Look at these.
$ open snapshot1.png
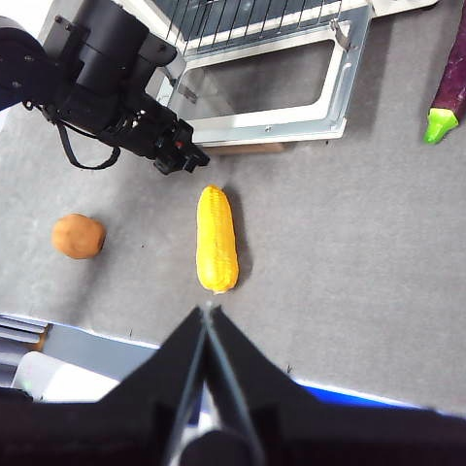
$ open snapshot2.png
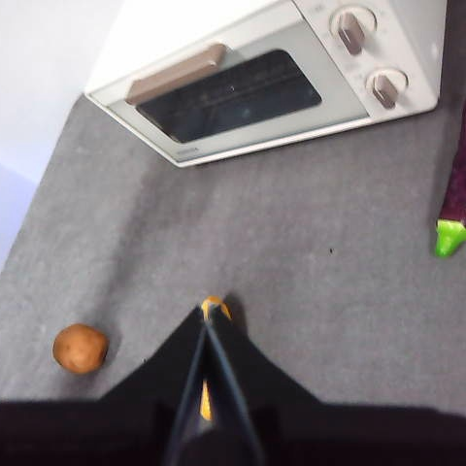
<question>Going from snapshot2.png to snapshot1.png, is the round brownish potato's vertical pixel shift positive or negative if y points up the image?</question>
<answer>positive</answer>
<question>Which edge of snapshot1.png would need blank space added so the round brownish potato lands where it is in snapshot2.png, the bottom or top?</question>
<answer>top</answer>
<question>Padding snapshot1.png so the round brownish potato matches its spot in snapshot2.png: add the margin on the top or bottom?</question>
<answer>top</answer>
